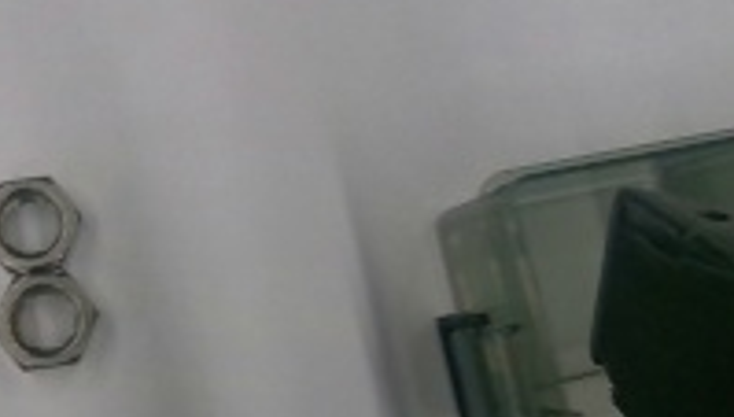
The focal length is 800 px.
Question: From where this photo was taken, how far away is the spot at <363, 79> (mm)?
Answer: Looks like 208 mm.

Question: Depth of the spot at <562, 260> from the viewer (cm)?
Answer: The spot at <562, 260> sits about 21.8 cm away.

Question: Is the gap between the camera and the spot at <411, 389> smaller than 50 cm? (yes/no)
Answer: yes

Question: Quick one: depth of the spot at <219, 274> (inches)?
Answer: That's 7.5 in.

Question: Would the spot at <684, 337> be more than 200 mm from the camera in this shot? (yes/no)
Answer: no

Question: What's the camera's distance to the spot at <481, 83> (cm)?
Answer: The camera is 21.9 cm from the spot at <481, 83>.

